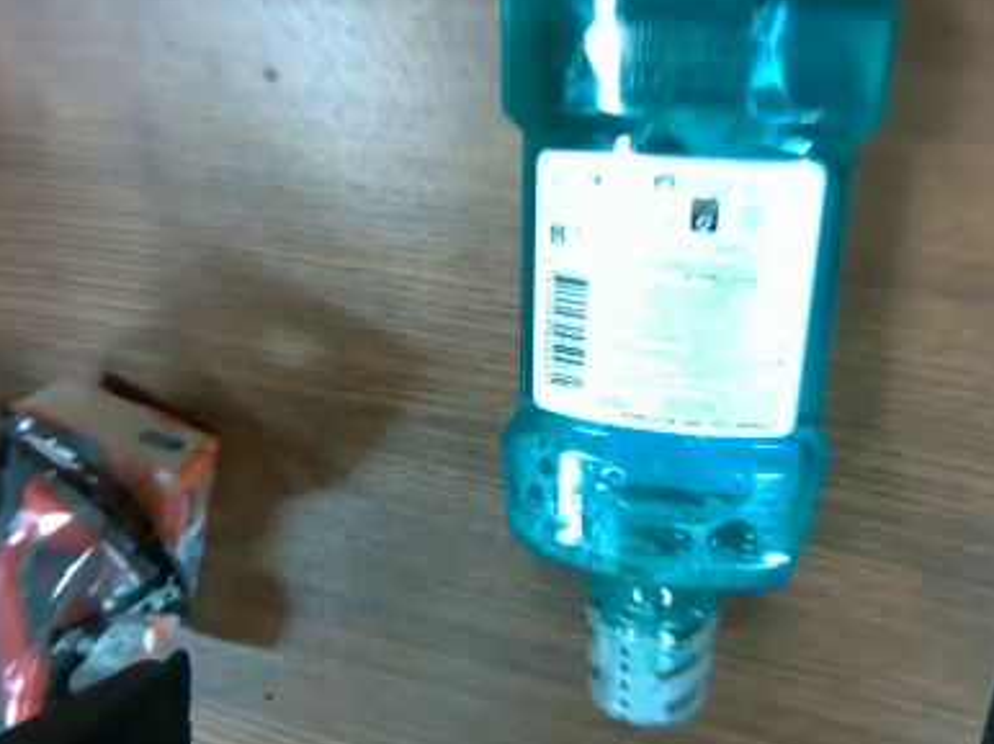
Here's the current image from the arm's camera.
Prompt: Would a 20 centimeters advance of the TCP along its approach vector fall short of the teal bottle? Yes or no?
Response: No

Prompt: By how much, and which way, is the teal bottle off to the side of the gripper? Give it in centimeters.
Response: Right: 2.0 centimeters

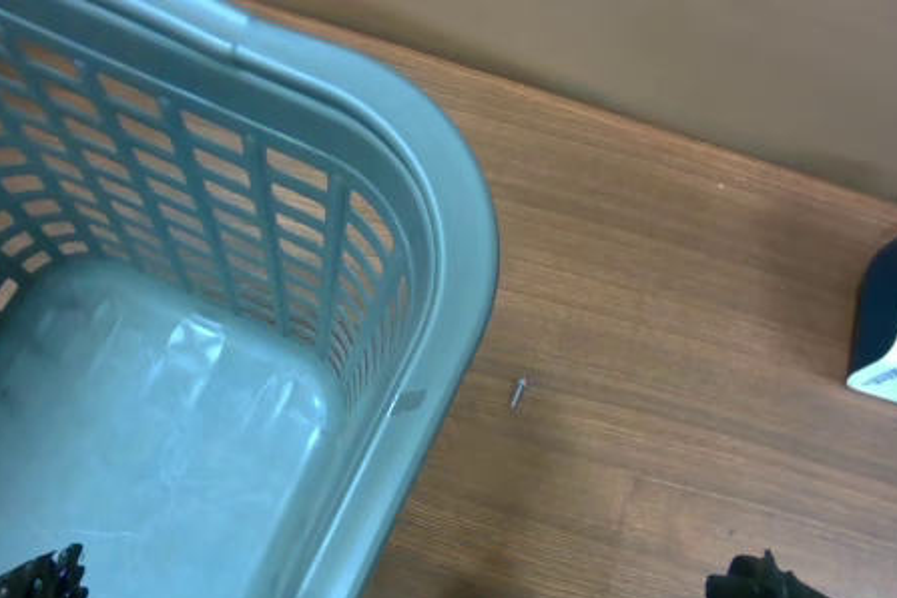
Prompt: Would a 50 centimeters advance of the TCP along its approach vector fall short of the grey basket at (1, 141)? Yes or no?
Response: No

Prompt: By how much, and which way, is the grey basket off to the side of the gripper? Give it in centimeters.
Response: Left: 19.6 centimeters

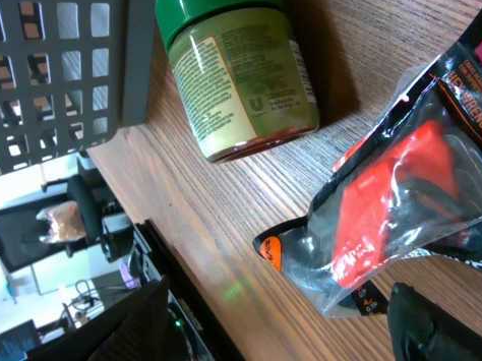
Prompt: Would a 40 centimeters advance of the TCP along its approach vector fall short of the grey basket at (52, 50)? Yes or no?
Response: No

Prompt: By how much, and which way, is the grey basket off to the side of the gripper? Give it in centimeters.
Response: Left: 16.4 centimeters

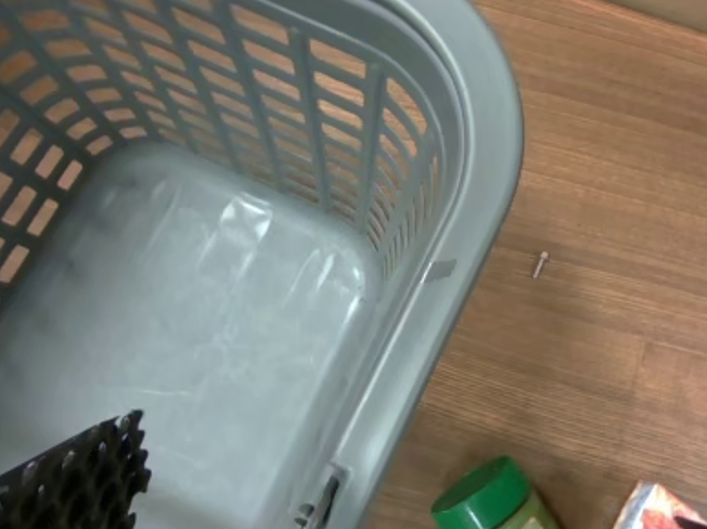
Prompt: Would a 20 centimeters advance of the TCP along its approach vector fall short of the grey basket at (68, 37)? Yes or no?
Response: Yes

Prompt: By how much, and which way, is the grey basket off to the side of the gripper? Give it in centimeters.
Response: Left: 19.7 centimeters

